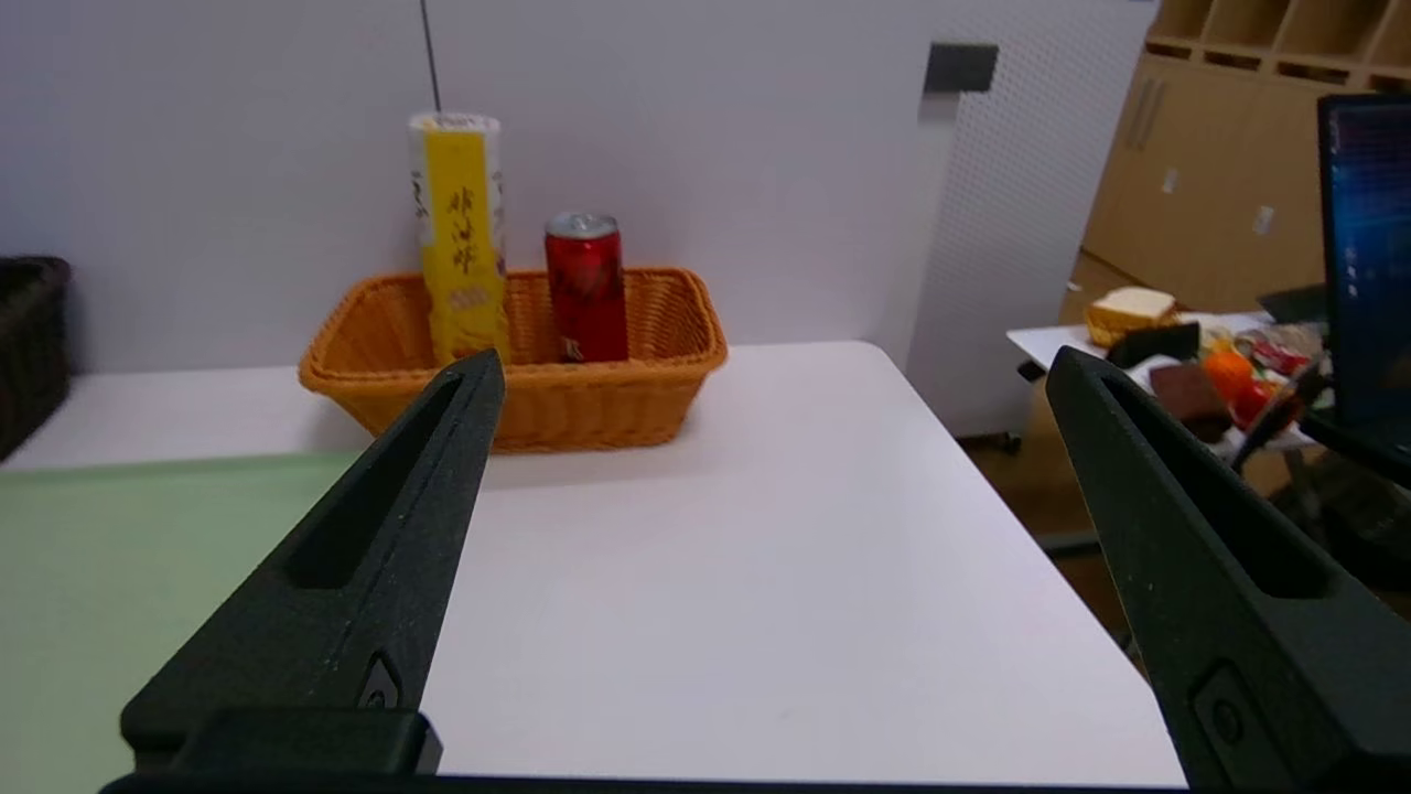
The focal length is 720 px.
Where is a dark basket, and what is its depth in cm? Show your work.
Position in the image: (31, 274)
Endpoints: (35, 257), (35, 430)
Size in the image = 430 − 257 = 173 px
Actual size ≈ 13.4 cm
Depth = focal length × actual size / size in the image = 720 × 13.4 / 173 = 55.8 cm
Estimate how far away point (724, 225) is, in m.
0.65
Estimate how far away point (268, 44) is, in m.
0.52
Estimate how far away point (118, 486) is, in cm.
47.0
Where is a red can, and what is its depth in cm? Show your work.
Position in the image: (580, 233)
Endpoints: (552, 290), (623, 284)
Size in the image = √((623 − 552)² + (290 − 284)²) = 71 px
Actual size ≈ 5.2 cm
Depth = focal length × actual size / size in the image = 720 × 5.2 / 71 = 52.7 cm
